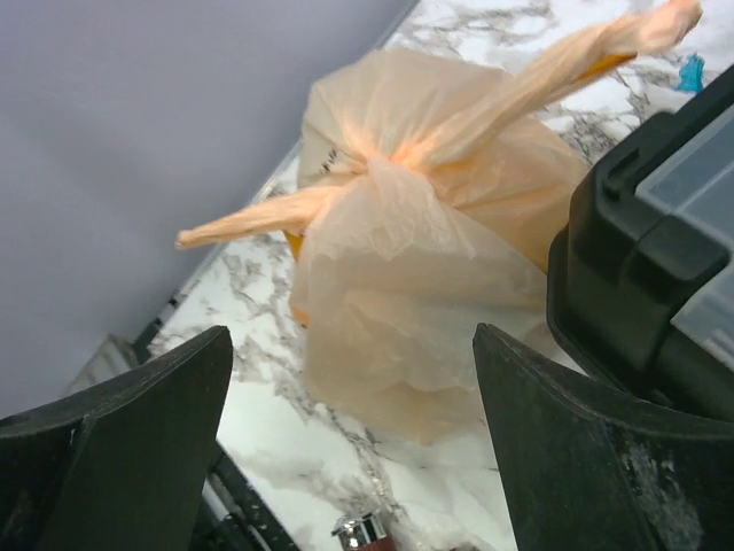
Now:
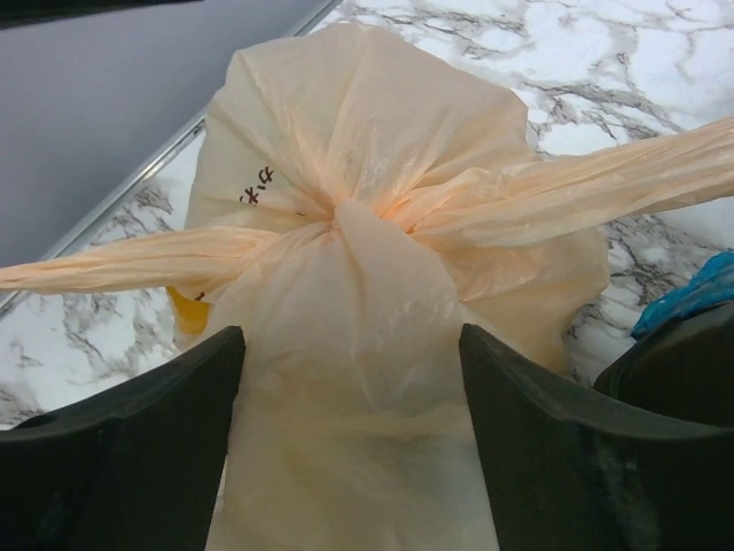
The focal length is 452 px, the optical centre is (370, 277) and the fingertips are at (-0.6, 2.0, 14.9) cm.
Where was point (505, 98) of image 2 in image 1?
[489, 78]
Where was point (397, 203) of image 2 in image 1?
[405, 156]
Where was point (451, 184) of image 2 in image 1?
[434, 134]
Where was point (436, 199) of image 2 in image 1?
[425, 145]
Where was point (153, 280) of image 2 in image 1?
[273, 224]
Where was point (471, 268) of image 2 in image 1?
[448, 182]
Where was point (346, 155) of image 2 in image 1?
[372, 130]
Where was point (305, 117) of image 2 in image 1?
[349, 113]
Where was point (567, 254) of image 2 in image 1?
[522, 168]
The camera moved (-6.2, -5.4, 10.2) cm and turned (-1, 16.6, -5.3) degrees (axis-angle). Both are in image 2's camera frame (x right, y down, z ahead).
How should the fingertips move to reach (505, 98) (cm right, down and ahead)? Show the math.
Match in image 1: (489, 78)
Lens distortion: small
Without the rotation = (489, 78) rotated by (1, -16.6, 5.3) degrees = (373, 82)
Parallax in x = 373 - 505 = -132 px
Pixels from centre = 373 - 370 = 3 px
Depth = (focal length · move right - pixels from centre · move ahead) / parallax = (452 · (-6.2) - 3 · 10.2) / (-132) = (-2802.4 - 30.6) / (-132) = -2833 / (-132) = 21.5 cm
Right of the camera ≈ 6.5 cm
Down from the camera ≈ -8.6 cm
Offset = (right, down, depth) - fingertips = (6.5, -8.6, 21.5) - (-0.6, 2.0, 14.9) = (7.1, -10.6, 6.6) cm
Between the fingers? no
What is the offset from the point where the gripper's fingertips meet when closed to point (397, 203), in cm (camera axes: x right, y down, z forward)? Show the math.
Match in image 1: (405, 156)
Lens distortion: small
Without the rotation = (405, 156) rotated by (1, -16.6, 5.3) degrees = (284, 143)
Parallax in x = 284 - 397 = -113 px
Pixels from centre = 284 - 370 = -86 px
Depth = (focal length · move right - pixels from centre · move ahead) / parallax = (452 · (-6.2) - (-86) · 10.2) / (-113) = (-2802.4 - (-877.2)) / (-113) = -1925.2 / (-113) = 17.0 cm
Right of the camera = (x - centre x) · depth / focal length = (397 - 370) · 17.0 / 452 = 1.0 cm
Down from the camera = (y - centre y) · depth / focal length = (203 - 277) · 17.0 / 452 = -2.8 cm
Offset = (right, down, depth) - fingertips = (1.0, -2.8, 17.0) - (-0.6, 2.0, 14.9) = (1.6, -4.8, 2.1) cm
Between the fingers? no
